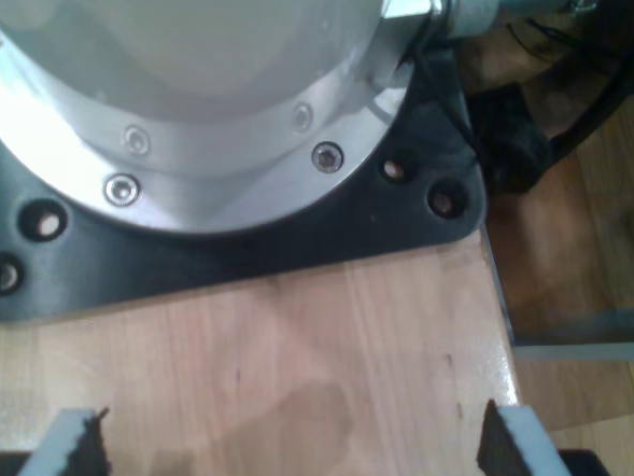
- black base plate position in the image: x=417, y=213
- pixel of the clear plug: not in this picture
